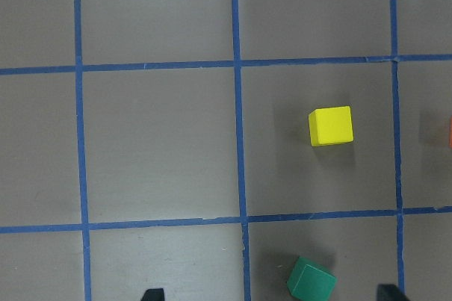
I need the offset from my fingertips to the yellow cube at (329, 123) along my own left/right, up/down and forward/back axes. Use centimetres.
=> right: 10.8 centimeters / up: 8.5 centimeters / forward: 33.5 centimeters
Distance of the green cube at (311, 282) from the lens, in centimetres?
=> roughly 48.0 centimeters
teleop check: sideways distance from claw to the green cube at (311, 282), in centimetres?
=> right: 8.2 centimeters
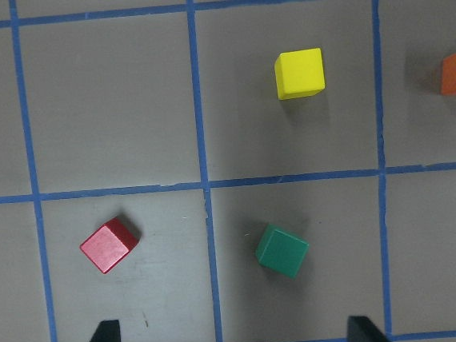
I need the offset from my fingertips to the yellow cube at (298, 68) along my own left/right, up/down and forward/back axes. Use centimetres.
=> right: 10.2 centimeters / up: 17.5 centimeters / forward: 31.0 centimeters
Distance of the green cube at (281, 252) from the lens, in centimetres?
=> roughly 46.8 centimeters
teleop check: sideways distance from claw to the red block at (112, 241), in centimetres?
=> left: 13.0 centimeters
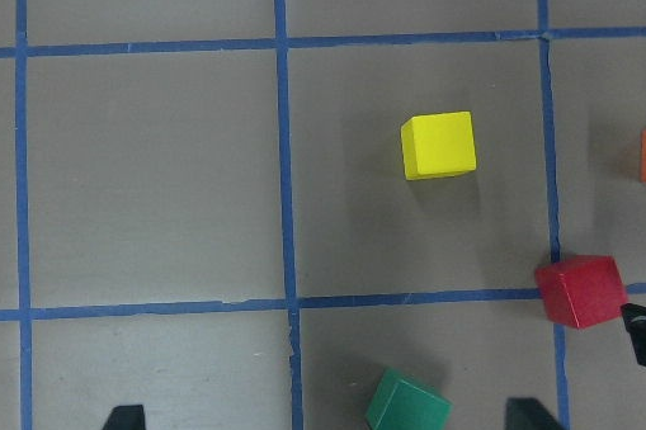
I need the offset from my fingertips to the yellow cube at (437, 141) along my own left/right, up/down and forward/back axes. Use centimetres.
=> right: 11.9 centimeters / up: 7.2 centimeters / forward: 33.9 centimeters
Distance of the red block at (583, 291) from the lens, in centimetres?
=> roughly 48.3 centimeters
teleop check: sideways distance from claw to the green cube at (408, 414), in centimetres?
=> right: 9.2 centimeters
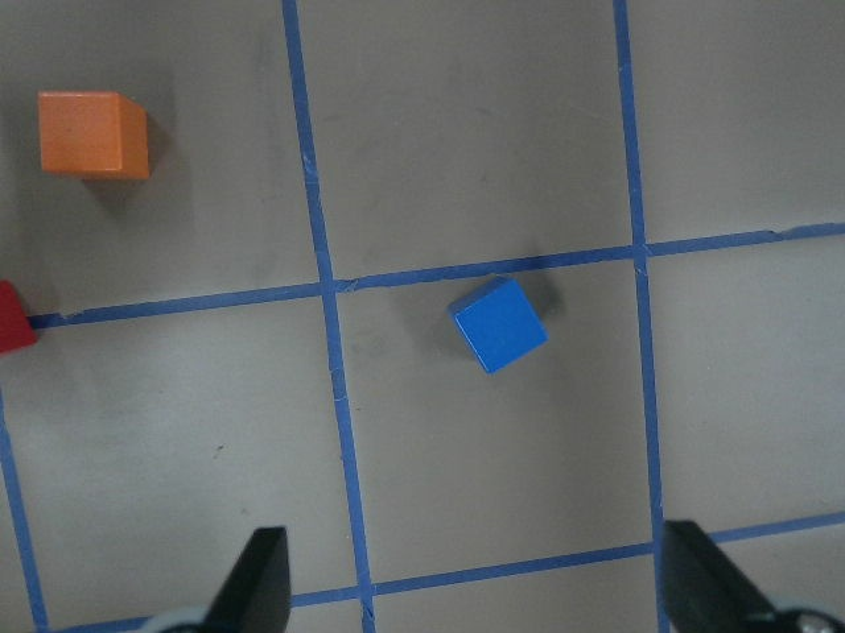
I need the offset from my fingertips to the red block along my own left/right, up/down and forward/back axes. Use centimetres.
=> left: 29.1 centimeters / up: 1.8 centimeters / forward: 25.9 centimeters
